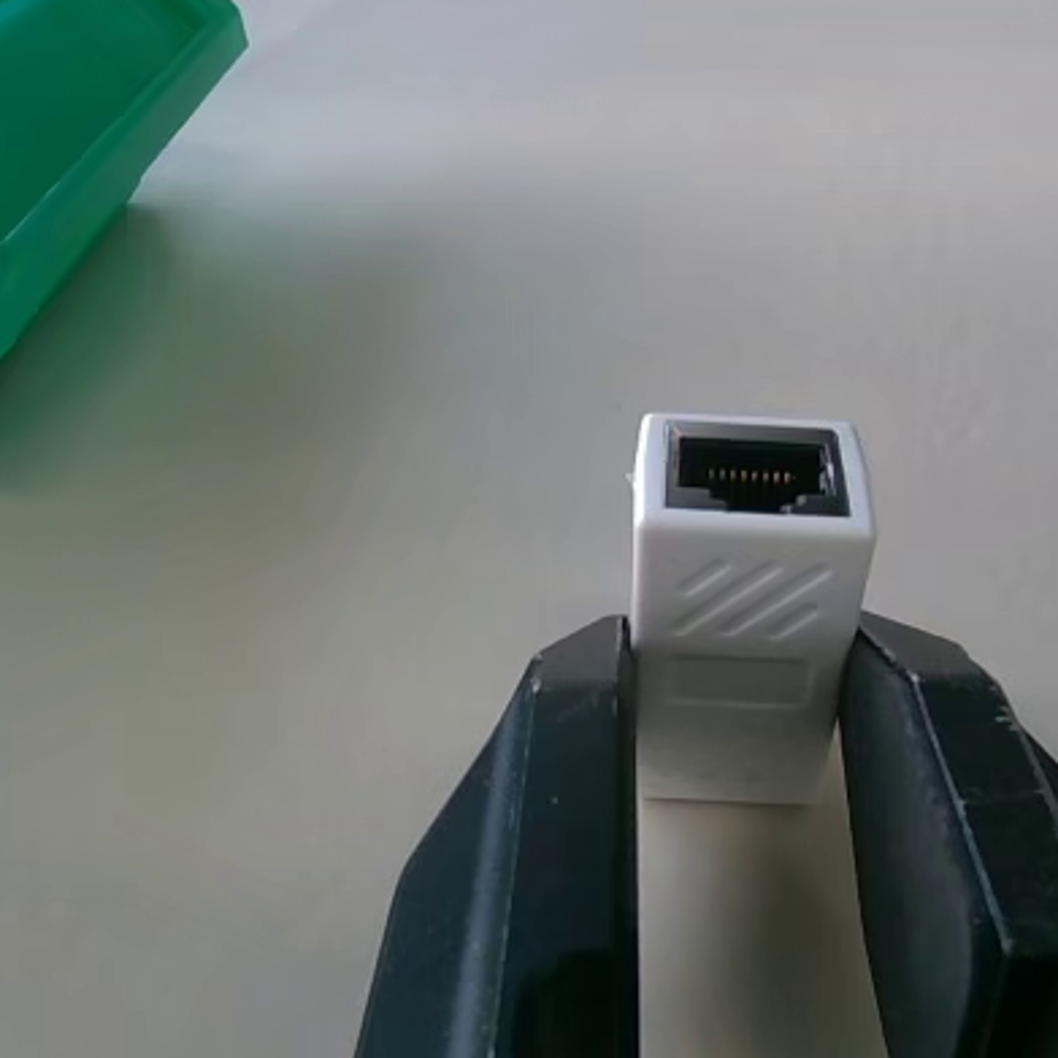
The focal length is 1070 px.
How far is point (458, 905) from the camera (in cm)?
6.4
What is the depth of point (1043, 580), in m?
0.137
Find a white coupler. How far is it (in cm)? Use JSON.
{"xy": [742, 593], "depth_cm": 8.9}
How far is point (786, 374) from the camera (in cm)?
17.0
